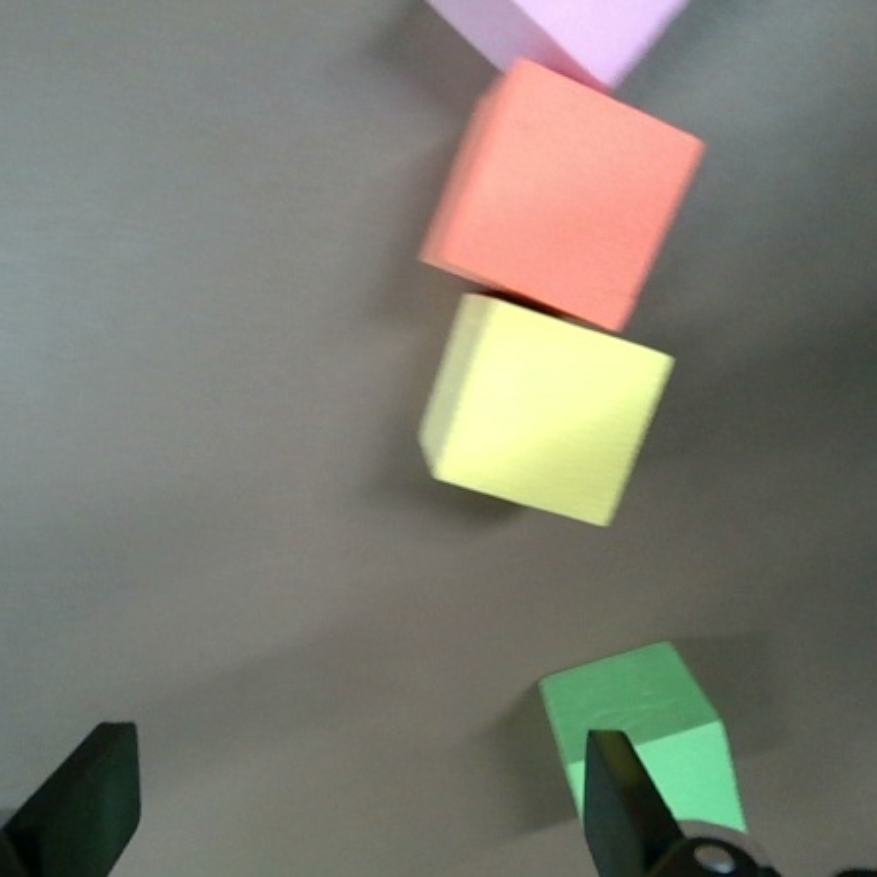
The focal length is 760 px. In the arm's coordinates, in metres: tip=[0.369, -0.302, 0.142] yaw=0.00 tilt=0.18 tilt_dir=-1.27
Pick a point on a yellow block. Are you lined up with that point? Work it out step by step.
Yellow block: pixel (542, 407)
Spot straight below the gripper: (363, 532)
Error right in the image ≈ 0.059 m
Error up in the image ≈ 0.061 m
Image right, in the arm's axes = (cos(yaw), sin(yaw)) = (cos(0.00), sin(0.00)) = (1.000, 0.000)
Image up, in the arm's axes = (-sin(yaw), cos(yaw)) = (0.000, 1.000)
Move = error right · image right + error up · image up = 0.059 · (1.000, 0.000) + 0.061 · (0.000, 1.000) = (0.059, 0.061) m
Target = tip + move = (0.369, -0.302) + (0.059, 0.061) = (0.428, -0.241) m
Length of the move = √(0.059² + 0.061²) = 0.085 m
Lined up (within 0.02 m)? 0.085 ≥ 0.02, so no
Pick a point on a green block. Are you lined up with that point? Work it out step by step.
Green block: pixel (646, 695)
Spot straight below the gripper: (363, 532)
Error right in the image ≈ 0.113 m
Error up in the image ≈ -0.064 m
Image right, in the arm's axes = (cos(yaw), sin(yaw)) = (cos(0.00), sin(0.00)) = (1.000, 0.000)
Image up, in the arm's axes = (-sin(yaw), cos(yaw)) = (0.000, 1.000)
Move = error right · image right + error up · image up = 0.113 · (1.000, 0.000) + (-0.064) · (0.000, 1.000) = (0.113, -0.064) m
Target = tip + move = (0.369, -0.302) + (0.113, -0.064) = (0.482, -0.366) m
Length of the move = √(0.113² + (-0.064)²) = 0.130 m
Lined up (within 0.02 m)? 0.130 ≥ 0.02, so no
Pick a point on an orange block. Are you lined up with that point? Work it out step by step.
Orange block: pixel (567, 185)
Spot straight below the gripper: (363, 532)
Error right in the image ≈ 0.065 m
Error up in the image ≈ 0.127 m
Image right, in the arm's axes = (cos(yaw), sin(yaw)) = (cos(0.00), sin(0.00)) = (1.000, 0.000)
Image up, in the arm's axes = (-sin(yaw), cos(yaw)) = (0.000, 1.000)
Move = error right · image right + error up · image up = 0.065 · (1.000, 0.000) + 0.127 · (0.000, 1.000) = (0.065, 0.127) m
Target = tip + move = (0.369, -0.302) + (0.065, 0.127) = (0.434, -0.175) m
Length of the move = √(0.065² + 0.127²) = 0.143 m
Lined up (within 0.02 m)? 0.143 ≥ 0.02, so no
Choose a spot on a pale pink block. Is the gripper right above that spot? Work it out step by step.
Pale pink block: pixel (589, 40)
Spot straight below the gripper: (363, 532)
Error right in the image ≈ 0.071 m
Error up in the image ≈ 0.167 m
Image right, in the arm's axes = (cos(yaw), sin(yaw)) = (cos(0.00), sin(0.00)) = (1.000, 0.000)
Image up, in the arm's axes = (-sin(yaw), cos(yaw)) = (0.000, 1.000)
Move = error right · image right + error up · image up = 0.071 · (1.000, 0.000) + 0.167 · (0.000, 1.000) = (0.071, 0.167) m
Target = tip + move = (0.369, -0.302) + (0.071, 0.167) = (0.440, -0.135) m
Length of the move = √(0.071² + 0.167²) = 0.181 m
Lined up (within 0.02 m)? 0.181 ≥ 0.02, so no
